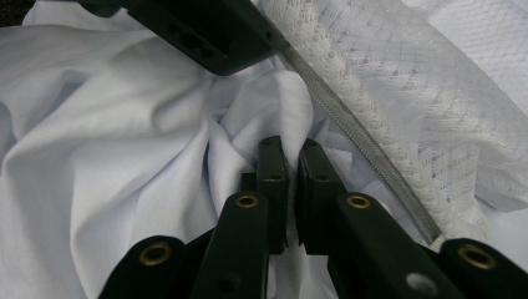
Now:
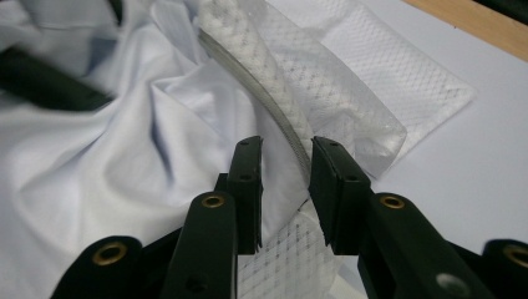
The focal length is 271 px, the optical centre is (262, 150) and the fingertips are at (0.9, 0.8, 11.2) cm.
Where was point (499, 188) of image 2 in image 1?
out of view
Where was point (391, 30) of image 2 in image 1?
[521, 11]
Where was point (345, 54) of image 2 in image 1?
[457, 42]
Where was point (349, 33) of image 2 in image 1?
[460, 16]
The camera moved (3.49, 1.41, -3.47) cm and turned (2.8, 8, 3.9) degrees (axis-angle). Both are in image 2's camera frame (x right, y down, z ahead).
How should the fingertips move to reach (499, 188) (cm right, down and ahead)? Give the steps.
In image 1: out of view, so can't triangulate
Estimated depth ≈ 23.5 cm
Right of the camera ≈ 20.8 cm
Down from the camera ≈ 3.4 cm
From the fingertips = (right, down, depth) - fingertips = (20.8, 3.4, 23.5) - (0.9, 0.8, 11.2) = (19.9, 2.6, 12.3) cm
Would the fingertips close on that exact spot? no
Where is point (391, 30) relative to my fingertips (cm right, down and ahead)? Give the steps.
In image 1: (521, 11)
Lens distortion: small
Corrected for the turn = (521, 11) rotated by (-2.8, -8, -3.9) degrees = (444, 27)
Parallax in x = 444 - 391 = 53 px
Pixels from centre = 444 - 262 = 182 px
Depth = (focal length * move right - pixels from centre * move ahead) / parallax = (271 * 3.49 - 182 * (-3.47)) / 53 = (945.79 - (-631.54)) / 53 = 1577.33 / 53 = 29.8 cm
Right of the camera ≈ 14.3 cm
Down from the camera ≈ -13.3 cm
From the fingertips = (right, down, depth) - fingertips = (14.3, -13.3, 29.8) - (0.9, 0.8, 11.2) = (13.4, -14.1, 18.6) cm
Would the fingertips close on that exact spot? no
